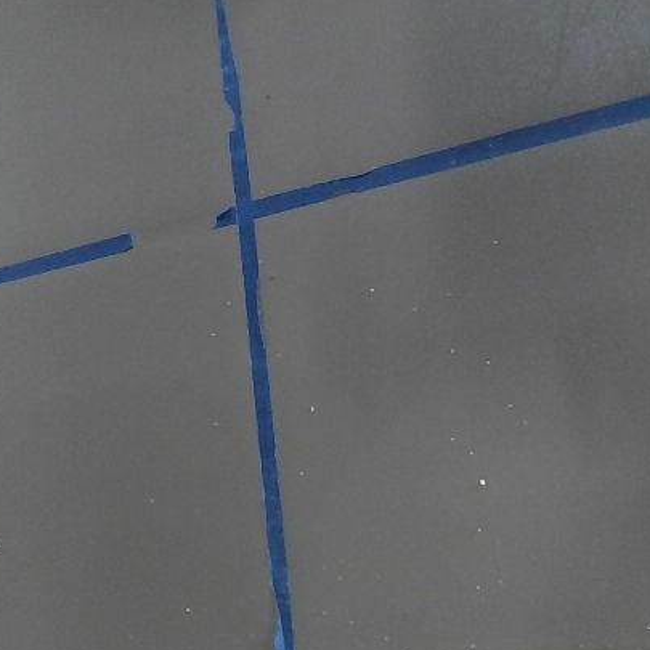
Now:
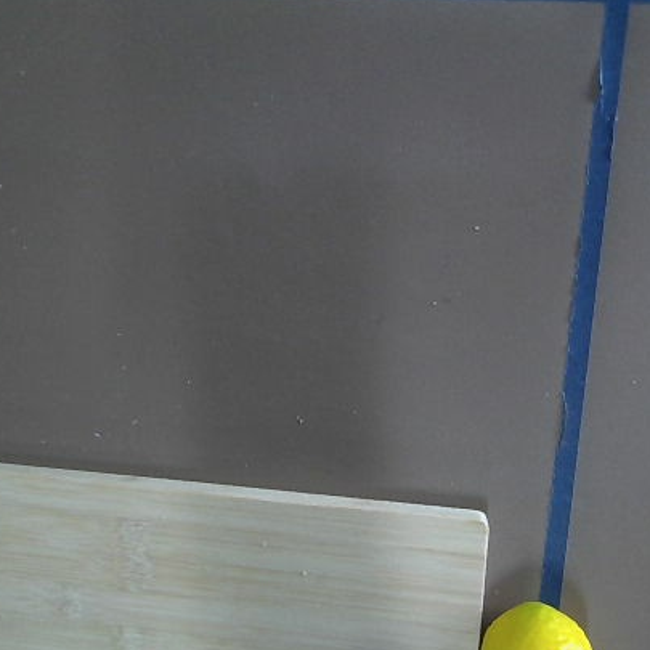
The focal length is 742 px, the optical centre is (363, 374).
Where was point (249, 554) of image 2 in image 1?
out of view
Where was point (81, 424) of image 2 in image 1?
[627, 617]
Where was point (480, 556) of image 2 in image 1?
out of view
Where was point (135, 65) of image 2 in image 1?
[622, 201]
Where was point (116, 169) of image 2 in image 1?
[619, 314]
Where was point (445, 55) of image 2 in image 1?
out of view
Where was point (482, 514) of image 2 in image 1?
out of view
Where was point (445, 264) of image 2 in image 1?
out of view
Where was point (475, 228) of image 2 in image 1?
out of view
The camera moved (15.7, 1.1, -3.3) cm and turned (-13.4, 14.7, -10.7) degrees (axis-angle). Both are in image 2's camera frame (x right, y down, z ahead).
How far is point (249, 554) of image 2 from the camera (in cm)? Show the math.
In image 1: out of view, so can't triangulate
Depth by eye ≈ 36.1 cm
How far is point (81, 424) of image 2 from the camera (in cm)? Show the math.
In image 1: (627, 617)
Lens distortion: small
Corrected for the turn = (627, 617) rotated by (13.4, -14.7, 10.7) degrees = (390, 452)
Parallax in x = 390 − 81 = 309 px
Pixels from centre = 390 − 363 = 27 px
Depth = (focal length × move right − pixels from centre × move ahead) / parallax = (742 × 15.7 − 27 × (-3.3)) / 309 = (11649.4 − (-89.1)) / 309 = 11738.5 / 309 = 38.0 cm
